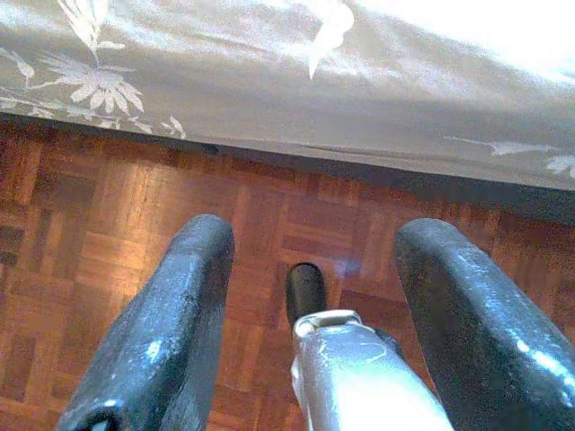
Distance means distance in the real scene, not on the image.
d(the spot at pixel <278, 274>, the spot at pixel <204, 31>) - 0.48 m
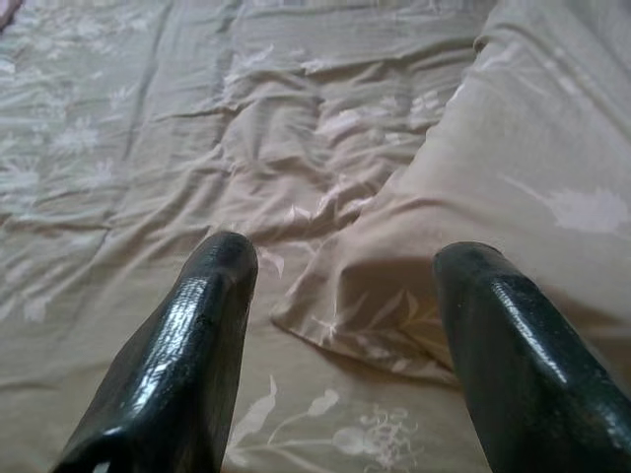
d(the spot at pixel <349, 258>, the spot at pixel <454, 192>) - 0.11 m
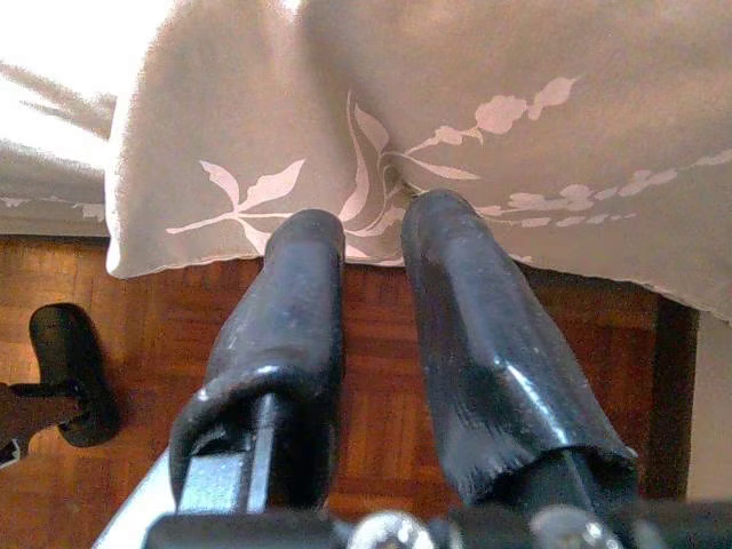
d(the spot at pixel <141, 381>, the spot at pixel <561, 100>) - 0.69 m
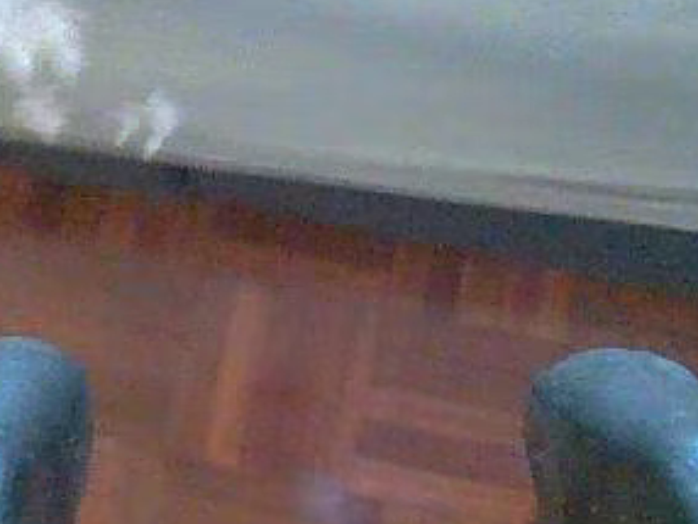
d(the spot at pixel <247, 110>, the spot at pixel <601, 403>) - 0.27 m
